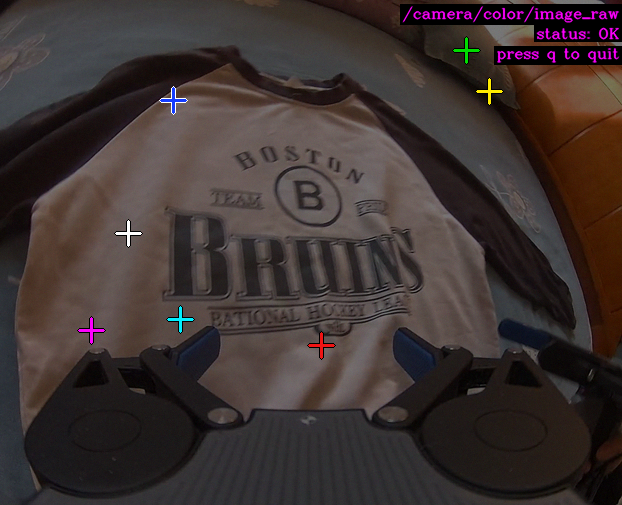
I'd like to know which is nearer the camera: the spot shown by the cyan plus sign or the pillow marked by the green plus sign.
The spot shown by the cyan plus sign.
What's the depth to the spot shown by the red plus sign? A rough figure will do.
19 cm.
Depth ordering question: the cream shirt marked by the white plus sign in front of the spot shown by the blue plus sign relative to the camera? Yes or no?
Yes.
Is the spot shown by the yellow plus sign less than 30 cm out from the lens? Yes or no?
No.
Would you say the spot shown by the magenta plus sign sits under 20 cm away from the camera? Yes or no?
Yes.
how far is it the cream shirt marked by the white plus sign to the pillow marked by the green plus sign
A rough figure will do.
90 cm.
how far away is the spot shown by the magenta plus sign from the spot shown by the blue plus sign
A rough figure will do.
21 cm.
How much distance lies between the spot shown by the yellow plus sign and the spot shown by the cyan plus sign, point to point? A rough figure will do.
104 cm.
